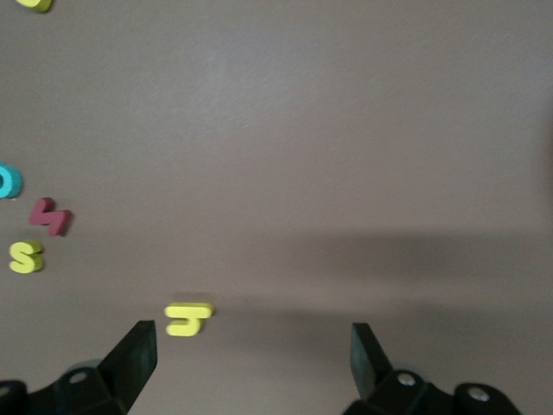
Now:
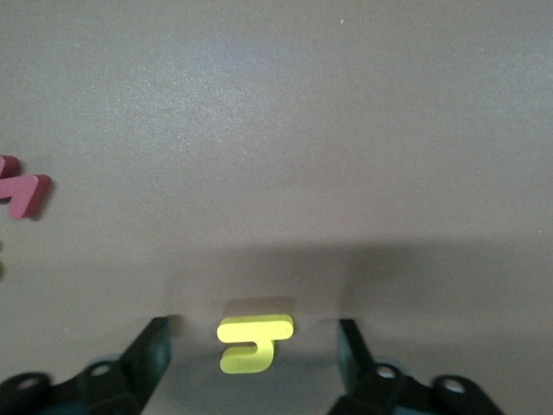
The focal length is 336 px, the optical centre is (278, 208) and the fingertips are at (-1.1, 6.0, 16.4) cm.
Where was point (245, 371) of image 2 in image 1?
[182, 334]
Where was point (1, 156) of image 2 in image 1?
[42, 199]
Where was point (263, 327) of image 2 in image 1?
[193, 309]
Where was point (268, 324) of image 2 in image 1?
[196, 308]
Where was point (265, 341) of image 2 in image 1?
[193, 318]
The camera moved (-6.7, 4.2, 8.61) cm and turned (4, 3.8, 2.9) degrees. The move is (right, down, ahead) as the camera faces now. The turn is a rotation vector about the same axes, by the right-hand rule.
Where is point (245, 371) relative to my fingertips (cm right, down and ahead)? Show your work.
Match in image 1: (182, 334)
Lens distortion: small
Corrected for the turn = (182, 334) rotated by (-4, -3.8, -2.9) degrees = (162, 370)
Parallax in x = 162 − 245 = -83 px
Pixels from centre = 162 − 278 = -116 px
Depth = (focal length × move right − pixels from centre × move ahead) / parallax = (336 × (-6.7) − (-116) × 8.61) / (-83) = (-2251.2 − (-998.76)) / (-83) = -1252.44 / (-83) = 15.1 cm
Right of the camera = (x − centre x) × depth / focal length = (245 − 278) × 15.1 / 336 = -1.5 cm
Down from the camera = (y − centre y) × depth / focal length = (371 − 208) × 15.1 / 336 = 7.3 cm
From the fingertips = (right, down, depth) − fingertips = (-1.5, 7.3, 15.1) − (-1.1, 6.0, 16.4) = (-0.4, 1.3, -1.3) cm
Between the fingers? maybe
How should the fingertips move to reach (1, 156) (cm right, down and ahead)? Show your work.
Match in image 1: (42, 199)
Lens distortion: small
Corrected for the turn = (42, 199) rotated by (-4, -3.8, -2.9) degrees = (7, 236)
Parallax in y = 236 − 156 = 80 px
Pixels from centre = 236 − 208 = 28 px
Depth = (focal length × move down − pixels from centre × move ahead) / parallax = (336 × 4.2 − 28 × 8.61) / 80 = (1411.2 − 241.08) / 80 = 1170.12 / 80 = 14.6 cm
Right of the camera ≈ -12.2 cm
Down from the camera ≈ -2.3 cm
From the fingertips = (right, down, depth) − fingertips = (-12.2, -2.3, 14.6) − (-1.1, 6.0, 16.4) = (-11.1, -8.3, -1.8) cm
Between the fingers? no
